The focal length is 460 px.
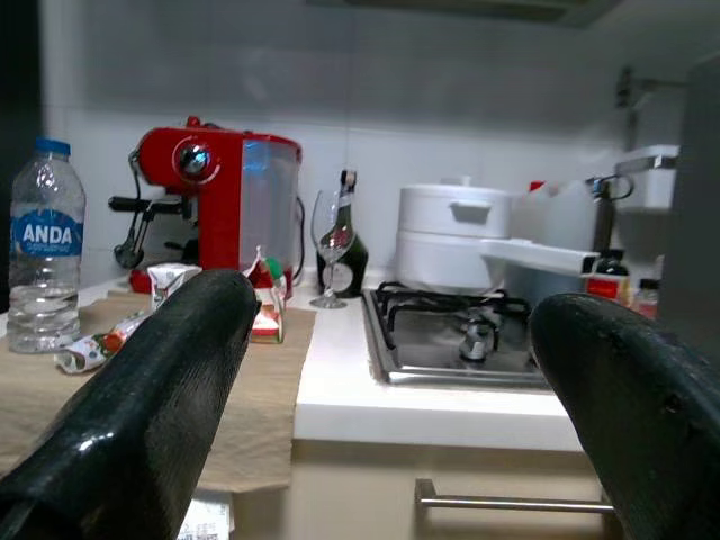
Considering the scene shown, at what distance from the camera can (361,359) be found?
511 mm

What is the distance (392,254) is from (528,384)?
20.00 inches

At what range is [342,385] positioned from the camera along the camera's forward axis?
44.0cm

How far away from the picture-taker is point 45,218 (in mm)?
431

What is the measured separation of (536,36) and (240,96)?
59.0cm

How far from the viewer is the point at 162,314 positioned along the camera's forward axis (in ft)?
0.241

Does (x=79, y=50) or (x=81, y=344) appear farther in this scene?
(x=79, y=50)

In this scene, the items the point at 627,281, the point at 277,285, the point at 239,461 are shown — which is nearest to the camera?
the point at 239,461

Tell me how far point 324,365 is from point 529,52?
753mm

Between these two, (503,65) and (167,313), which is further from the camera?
(503,65)

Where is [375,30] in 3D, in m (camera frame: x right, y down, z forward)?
(0.031, -0.457, 0.877)

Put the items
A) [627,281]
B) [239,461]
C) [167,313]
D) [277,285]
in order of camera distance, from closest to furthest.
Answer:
[167,313] → [239,461] → [277,285] → [627,281]

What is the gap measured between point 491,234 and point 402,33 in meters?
0.455

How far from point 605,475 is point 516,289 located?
0.737 metres

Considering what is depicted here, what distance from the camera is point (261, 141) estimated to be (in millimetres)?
701

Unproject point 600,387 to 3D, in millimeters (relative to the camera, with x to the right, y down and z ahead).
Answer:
(42, 21, 78)

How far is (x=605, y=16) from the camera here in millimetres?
869

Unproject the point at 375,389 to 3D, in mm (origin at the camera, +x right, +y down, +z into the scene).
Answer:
(15, 118, 435)

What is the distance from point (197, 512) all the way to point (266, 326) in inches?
8.14

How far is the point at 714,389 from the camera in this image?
0.200 ft

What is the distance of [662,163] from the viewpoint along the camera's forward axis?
0.802 meters

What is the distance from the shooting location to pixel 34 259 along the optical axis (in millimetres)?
435

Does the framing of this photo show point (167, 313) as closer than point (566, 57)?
Yes
